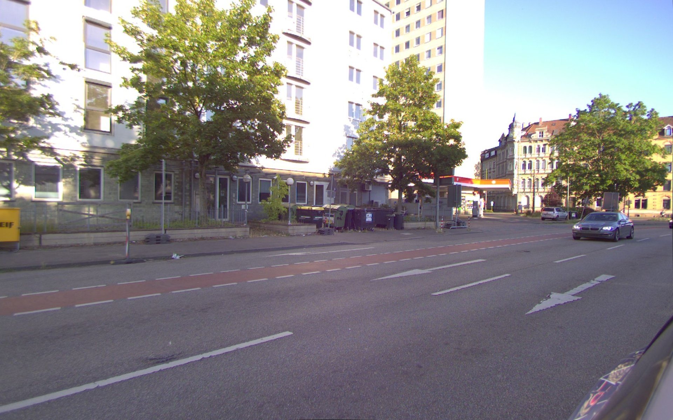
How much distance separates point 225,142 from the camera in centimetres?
1365

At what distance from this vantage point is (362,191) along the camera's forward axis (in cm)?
2937

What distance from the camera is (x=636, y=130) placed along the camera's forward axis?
46.0 metres

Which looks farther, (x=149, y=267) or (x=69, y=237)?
(x=69, y=237)

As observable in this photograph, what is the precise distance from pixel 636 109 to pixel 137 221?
56943 millimetres

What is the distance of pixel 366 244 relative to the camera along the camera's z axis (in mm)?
14696

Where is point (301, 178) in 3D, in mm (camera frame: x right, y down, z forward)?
(-2202, -1895, 24951)

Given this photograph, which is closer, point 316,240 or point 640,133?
point 316,240

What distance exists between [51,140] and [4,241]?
702 cm

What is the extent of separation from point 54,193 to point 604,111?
59355mm

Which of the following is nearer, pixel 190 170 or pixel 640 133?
pixel 190 170

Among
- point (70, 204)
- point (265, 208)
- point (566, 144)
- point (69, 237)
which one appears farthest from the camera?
point (566, 144)

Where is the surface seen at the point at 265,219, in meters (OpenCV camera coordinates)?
(-3.64, 0.72, 19.05)

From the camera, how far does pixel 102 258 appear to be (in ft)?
32.3

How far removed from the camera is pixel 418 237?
18774 millimetres

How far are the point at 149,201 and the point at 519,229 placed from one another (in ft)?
76.9

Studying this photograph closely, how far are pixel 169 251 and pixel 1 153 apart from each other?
968 centimetres

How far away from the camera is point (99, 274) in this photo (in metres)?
7.79

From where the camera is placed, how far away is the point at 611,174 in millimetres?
44148

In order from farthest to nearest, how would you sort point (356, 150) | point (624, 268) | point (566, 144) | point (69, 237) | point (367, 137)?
point (566, 144) → point (367, 137) → point (356, 150) → point (69, 237) → point (624, 268)

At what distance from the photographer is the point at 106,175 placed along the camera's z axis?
55.4 ft

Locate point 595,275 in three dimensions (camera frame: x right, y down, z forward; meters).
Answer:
(5.84, 1.48, 7.72)

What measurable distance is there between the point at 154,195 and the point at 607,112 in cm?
5827
